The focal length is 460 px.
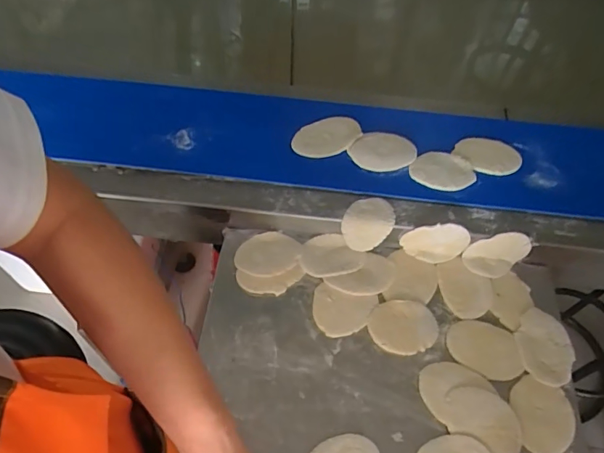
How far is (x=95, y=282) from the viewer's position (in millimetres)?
300

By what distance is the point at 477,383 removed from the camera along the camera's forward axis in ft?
1.855

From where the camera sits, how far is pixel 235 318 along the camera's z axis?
24.34 inches

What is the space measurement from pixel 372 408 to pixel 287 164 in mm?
366

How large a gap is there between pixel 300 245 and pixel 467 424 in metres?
0.323

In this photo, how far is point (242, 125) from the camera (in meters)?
0.735

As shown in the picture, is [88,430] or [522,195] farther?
[522,195]

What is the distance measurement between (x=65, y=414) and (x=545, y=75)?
6.683ft

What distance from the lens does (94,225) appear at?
31.3 centimetres

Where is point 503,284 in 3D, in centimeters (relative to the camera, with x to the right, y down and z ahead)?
(28.4, 8.3, 64.4)

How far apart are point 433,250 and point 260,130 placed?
32.2 centimetres

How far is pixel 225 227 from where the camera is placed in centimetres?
69.1

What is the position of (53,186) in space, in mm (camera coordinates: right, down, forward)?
(-165, -26, 302)

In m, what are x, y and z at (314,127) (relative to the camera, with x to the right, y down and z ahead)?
(0.020, -0.156, 0.737)

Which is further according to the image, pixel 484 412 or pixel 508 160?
pixel 508 160

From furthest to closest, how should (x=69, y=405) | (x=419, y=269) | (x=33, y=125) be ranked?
1. (x=419, y=269)
2. (x=33, y=125)
3. (x=69, y=405)

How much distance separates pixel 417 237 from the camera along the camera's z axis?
650 mm

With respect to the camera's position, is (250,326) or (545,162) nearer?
(250,326)

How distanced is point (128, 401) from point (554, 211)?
0.614m

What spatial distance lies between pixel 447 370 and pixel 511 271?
0.182 m

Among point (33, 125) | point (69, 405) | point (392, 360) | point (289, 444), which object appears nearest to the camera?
point (69, 405)

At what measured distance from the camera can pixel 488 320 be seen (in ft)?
2.035

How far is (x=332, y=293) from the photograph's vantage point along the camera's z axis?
0.636 m
